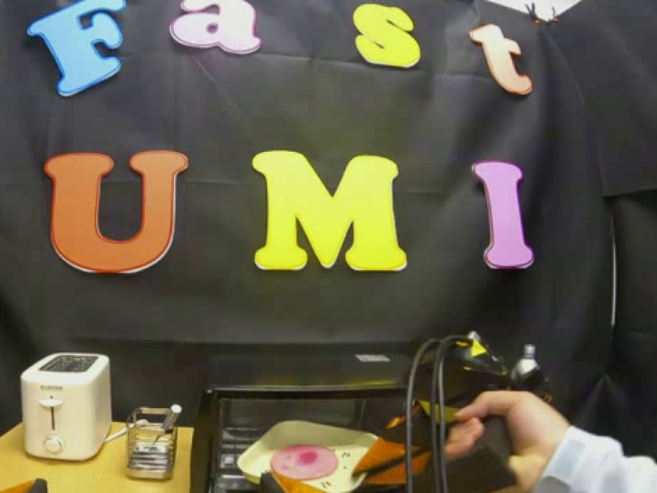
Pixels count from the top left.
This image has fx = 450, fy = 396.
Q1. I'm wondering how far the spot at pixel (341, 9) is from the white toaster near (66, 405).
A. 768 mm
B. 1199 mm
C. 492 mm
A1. B

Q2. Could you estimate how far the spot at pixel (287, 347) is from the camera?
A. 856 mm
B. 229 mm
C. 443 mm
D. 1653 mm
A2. A

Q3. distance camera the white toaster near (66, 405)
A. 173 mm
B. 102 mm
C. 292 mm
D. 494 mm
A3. D

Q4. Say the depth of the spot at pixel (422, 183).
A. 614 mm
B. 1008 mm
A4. B

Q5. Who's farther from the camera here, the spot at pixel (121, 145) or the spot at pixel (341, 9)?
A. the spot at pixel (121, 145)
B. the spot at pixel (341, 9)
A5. B

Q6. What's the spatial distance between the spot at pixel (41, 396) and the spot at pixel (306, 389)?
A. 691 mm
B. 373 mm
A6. B

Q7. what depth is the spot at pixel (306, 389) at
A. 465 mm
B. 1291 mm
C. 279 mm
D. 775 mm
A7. A

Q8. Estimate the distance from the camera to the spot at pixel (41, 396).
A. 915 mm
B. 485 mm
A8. B

